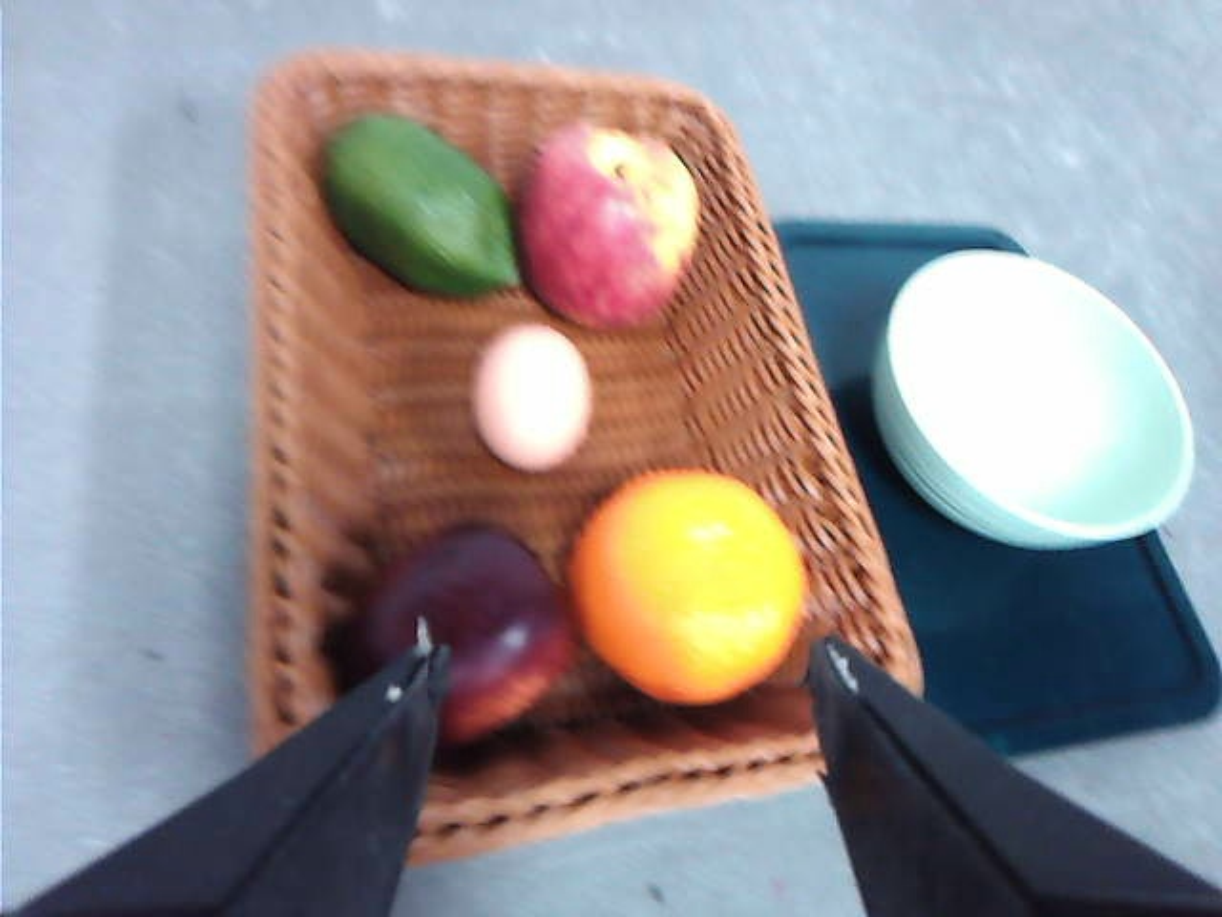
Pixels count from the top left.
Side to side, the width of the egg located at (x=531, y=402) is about four centimetres.
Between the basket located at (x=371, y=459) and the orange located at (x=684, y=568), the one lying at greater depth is the basket.
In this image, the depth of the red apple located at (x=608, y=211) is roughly thirty-two centimetres.
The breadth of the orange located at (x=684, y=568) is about eight centimetres.
